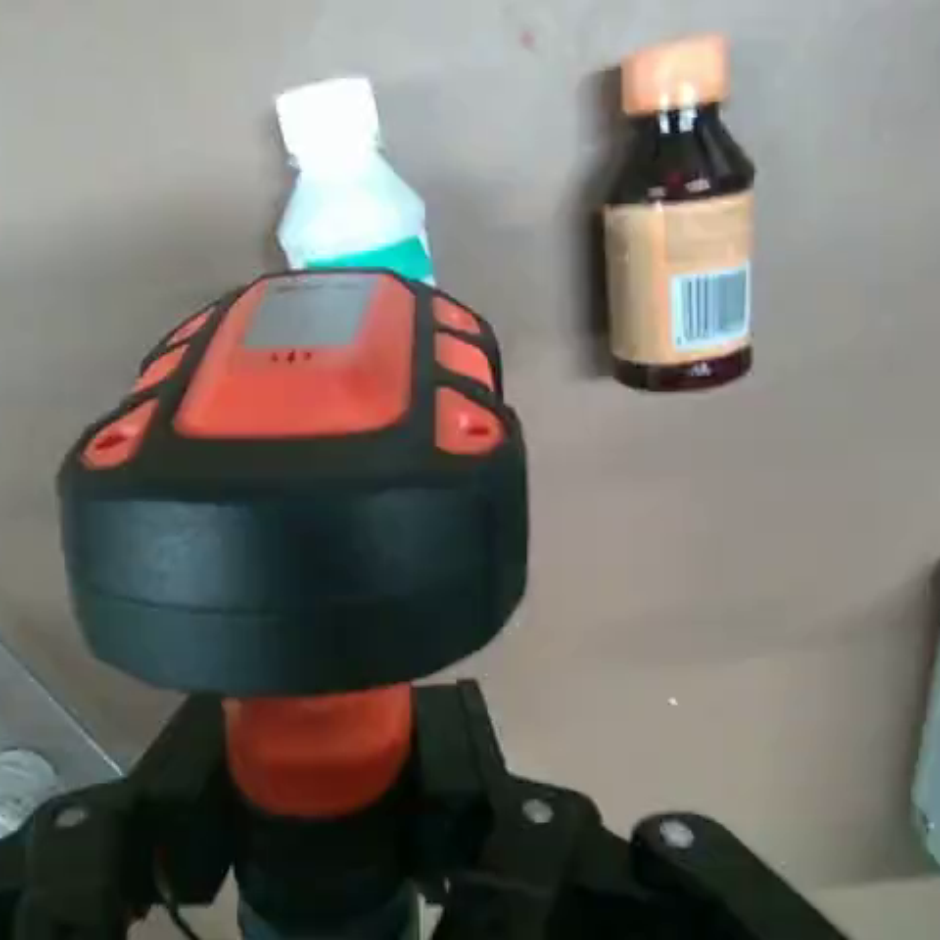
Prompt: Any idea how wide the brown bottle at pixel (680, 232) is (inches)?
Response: 1.7 inches

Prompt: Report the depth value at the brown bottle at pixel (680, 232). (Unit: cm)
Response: 21.9 centimetres

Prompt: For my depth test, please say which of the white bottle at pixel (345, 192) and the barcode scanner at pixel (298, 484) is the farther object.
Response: the white bottle

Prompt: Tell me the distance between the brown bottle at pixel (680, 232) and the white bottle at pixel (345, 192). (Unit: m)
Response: 0.098 metres

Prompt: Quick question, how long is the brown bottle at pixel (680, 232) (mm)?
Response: 99 millimetres

